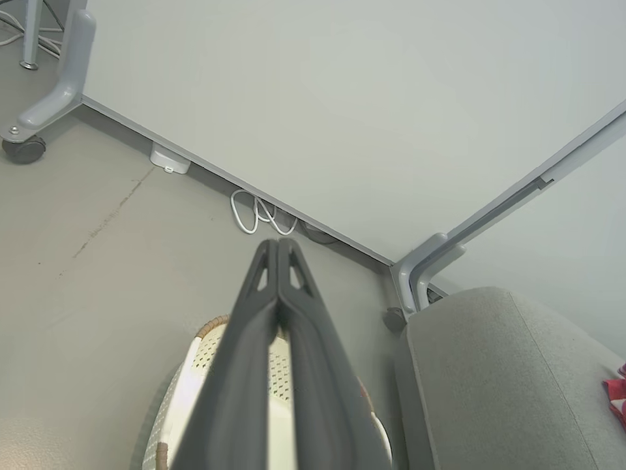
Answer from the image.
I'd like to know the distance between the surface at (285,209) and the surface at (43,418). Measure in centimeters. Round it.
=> 62 centimeters
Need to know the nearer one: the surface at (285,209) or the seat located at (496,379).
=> the seat located at (496,379)
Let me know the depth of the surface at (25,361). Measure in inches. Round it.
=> 15 inches
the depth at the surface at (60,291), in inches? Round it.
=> 18 inches
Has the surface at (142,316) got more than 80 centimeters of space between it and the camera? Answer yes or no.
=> no
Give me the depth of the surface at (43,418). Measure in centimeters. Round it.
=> 36 centimeters
